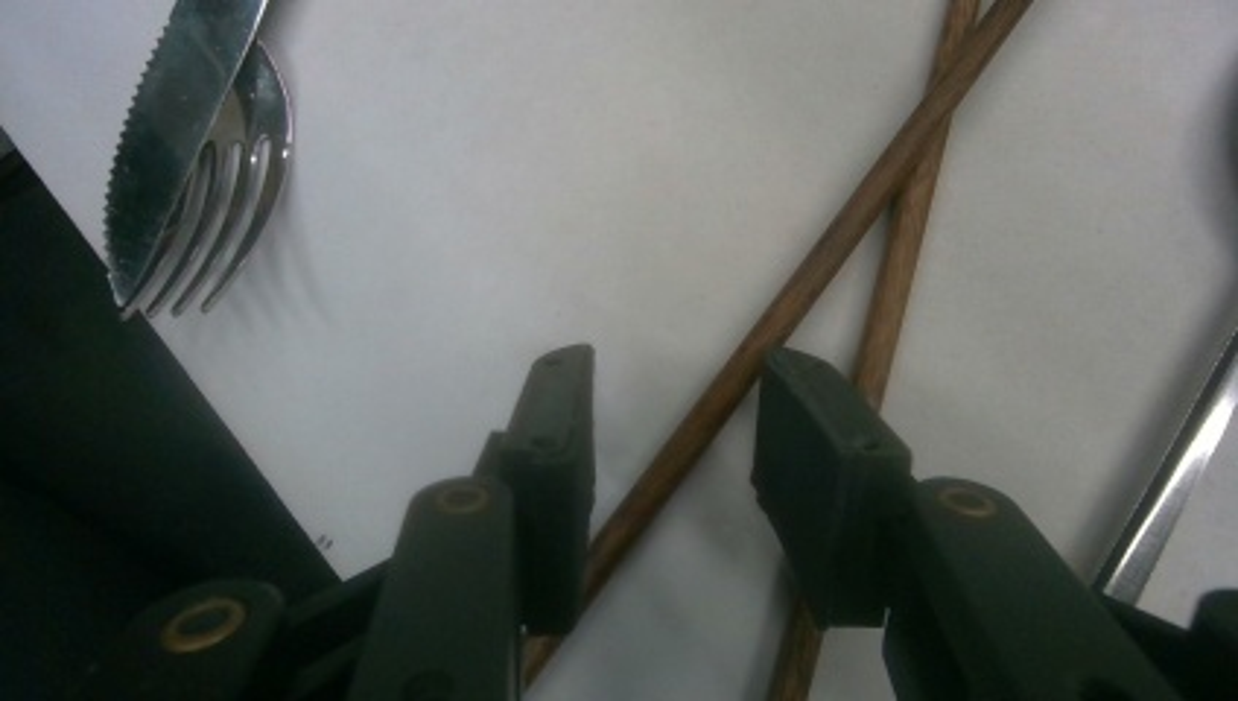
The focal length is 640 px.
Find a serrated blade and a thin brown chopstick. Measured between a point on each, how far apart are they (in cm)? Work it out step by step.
Serrated blade: pixel (208, 33), depth ≈ 12.7 cm
Thin brown chopstick: pixel (681, 451), depth ≈ 11.3 cm
Gap in the image plane ≈ 12.5 cm
Depth gap = 12.7 - 11.3 = 1.4 cm
Straight-line distance = √(gap in the image plane² + depth gap²) = √(12.5² + 1.4²) = 12.6 cm
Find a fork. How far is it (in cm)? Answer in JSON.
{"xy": [235, 185], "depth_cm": 12.7}
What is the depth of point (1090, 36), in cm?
11.5
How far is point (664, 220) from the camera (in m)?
0.120
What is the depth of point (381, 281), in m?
0.125
